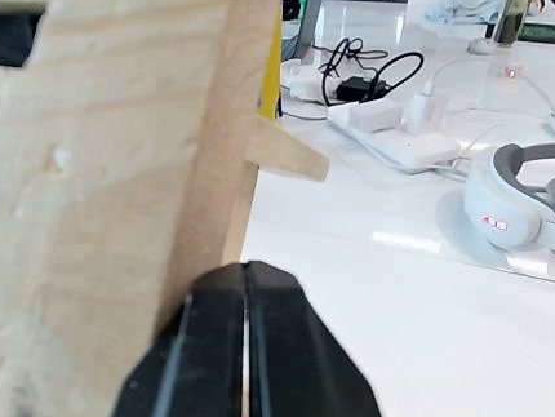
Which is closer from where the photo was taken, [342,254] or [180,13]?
[180,13]

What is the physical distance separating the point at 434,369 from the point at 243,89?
11.81 inches

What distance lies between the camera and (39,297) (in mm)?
72

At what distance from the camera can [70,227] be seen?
0.244 ft

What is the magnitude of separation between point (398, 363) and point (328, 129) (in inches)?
18.79

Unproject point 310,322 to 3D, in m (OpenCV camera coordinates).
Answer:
(0.006, 0.021, 0.073)

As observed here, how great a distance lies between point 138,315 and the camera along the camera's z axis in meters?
0.071

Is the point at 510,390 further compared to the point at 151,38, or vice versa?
the point at 510,390

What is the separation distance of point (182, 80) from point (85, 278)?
4.3cm

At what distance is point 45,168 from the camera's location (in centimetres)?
7.6

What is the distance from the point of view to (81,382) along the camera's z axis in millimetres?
69

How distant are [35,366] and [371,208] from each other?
46.8 centimetres

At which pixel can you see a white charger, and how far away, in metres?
[431,110], 0.606 metres

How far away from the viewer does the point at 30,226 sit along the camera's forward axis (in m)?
0.075

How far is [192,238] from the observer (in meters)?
0.080

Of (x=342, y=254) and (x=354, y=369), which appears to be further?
(x=342, y=254)

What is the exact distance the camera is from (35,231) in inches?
2.93

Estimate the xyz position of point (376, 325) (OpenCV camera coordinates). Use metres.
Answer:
(0.087, 0.104, 0.347)
